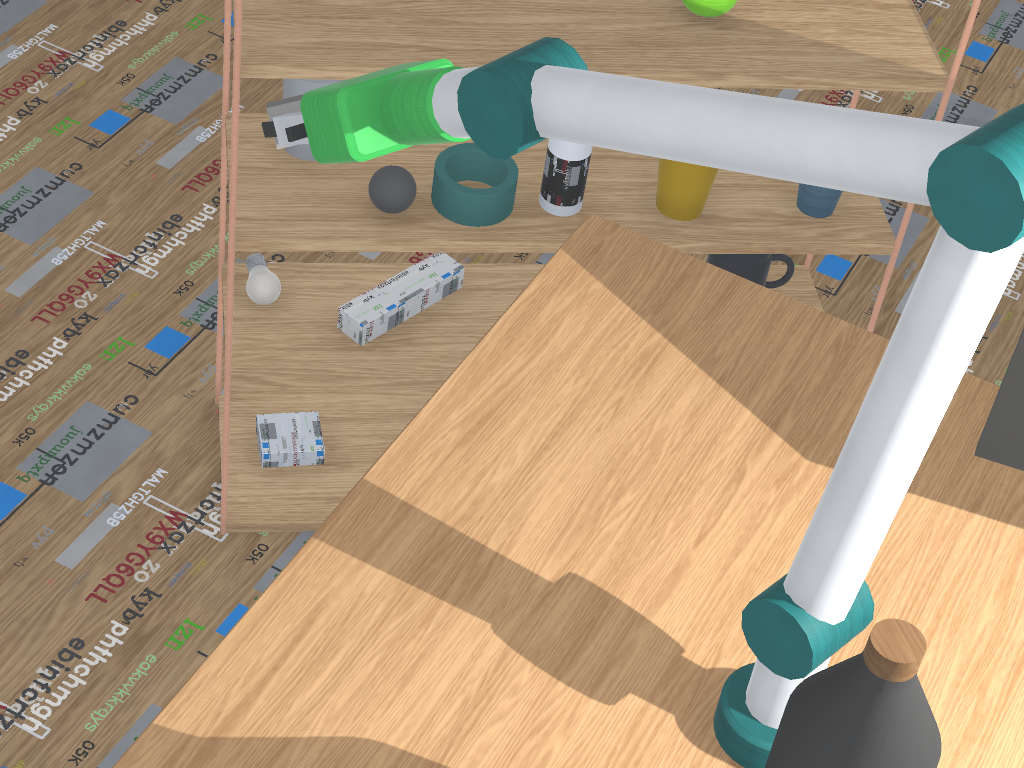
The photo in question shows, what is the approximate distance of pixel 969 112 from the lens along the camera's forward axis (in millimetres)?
3573

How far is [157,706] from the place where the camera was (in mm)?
2439

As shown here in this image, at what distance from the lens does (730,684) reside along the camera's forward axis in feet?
4.51

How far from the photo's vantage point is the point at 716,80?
2240mm

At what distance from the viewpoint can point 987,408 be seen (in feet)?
5.45

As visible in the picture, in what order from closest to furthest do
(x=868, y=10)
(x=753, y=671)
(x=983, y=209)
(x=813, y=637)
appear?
(x=983, y=209)
(x=813, y=637)
(x=753, y=671)
(x=868, y=10)

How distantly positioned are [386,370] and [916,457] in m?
1.43

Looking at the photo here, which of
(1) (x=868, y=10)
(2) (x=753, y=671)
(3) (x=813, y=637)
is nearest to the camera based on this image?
(3) (x=813, y=637)

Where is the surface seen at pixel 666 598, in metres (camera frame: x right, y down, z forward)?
(0.113, 0.157, 1.470)

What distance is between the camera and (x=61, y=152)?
125.49 inches

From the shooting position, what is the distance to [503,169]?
2.40 metres

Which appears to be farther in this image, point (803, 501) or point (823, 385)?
point (823, 385)

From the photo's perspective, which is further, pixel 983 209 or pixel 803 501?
pixel 803 501

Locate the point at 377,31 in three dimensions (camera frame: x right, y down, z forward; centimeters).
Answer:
(-14.9, -38.9, 221.8)

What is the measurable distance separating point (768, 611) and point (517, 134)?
0.34 meters

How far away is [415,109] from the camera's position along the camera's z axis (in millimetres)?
1324

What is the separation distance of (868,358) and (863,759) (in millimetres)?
667

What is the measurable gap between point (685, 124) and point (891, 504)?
0.26m

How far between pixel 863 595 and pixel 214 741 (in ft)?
1.44

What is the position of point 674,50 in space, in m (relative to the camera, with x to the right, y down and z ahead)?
(0.183, -0.375, 2.261)

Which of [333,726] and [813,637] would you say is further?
[333,726]

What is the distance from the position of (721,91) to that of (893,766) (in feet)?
1.28

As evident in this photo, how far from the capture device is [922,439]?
1149 mm
